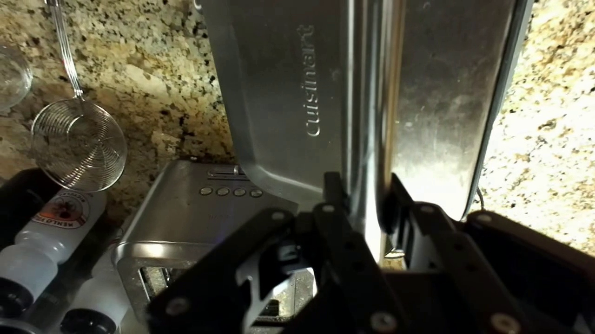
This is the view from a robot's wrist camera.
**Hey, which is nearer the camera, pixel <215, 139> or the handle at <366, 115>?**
The handle at <366, 115>.

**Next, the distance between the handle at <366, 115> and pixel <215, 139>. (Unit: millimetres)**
434 millimetres.

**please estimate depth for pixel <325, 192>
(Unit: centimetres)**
14.7 centimetres.

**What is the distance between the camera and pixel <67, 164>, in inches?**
22.2 inches.

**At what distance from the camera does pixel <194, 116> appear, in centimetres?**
51.0 centimetres.

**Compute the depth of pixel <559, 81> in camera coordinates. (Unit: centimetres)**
46.5 centimetres.

